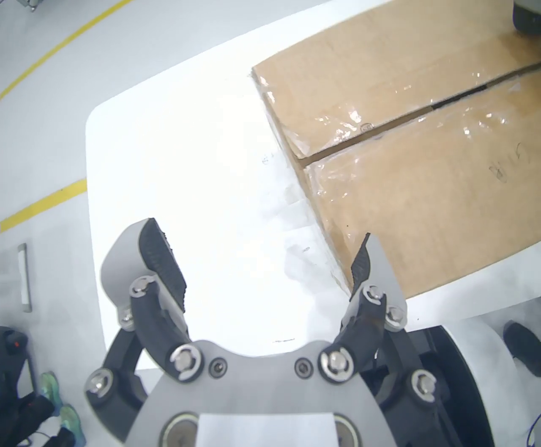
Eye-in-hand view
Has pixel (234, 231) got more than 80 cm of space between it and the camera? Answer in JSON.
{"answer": false}
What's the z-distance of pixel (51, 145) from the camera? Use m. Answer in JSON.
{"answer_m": 1.347}
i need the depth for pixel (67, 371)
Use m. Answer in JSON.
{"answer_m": 1.103}
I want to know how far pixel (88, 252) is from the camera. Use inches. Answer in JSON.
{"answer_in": 45.8}
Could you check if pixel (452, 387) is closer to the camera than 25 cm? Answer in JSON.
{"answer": false}
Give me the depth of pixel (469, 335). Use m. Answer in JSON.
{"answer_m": 0.516}
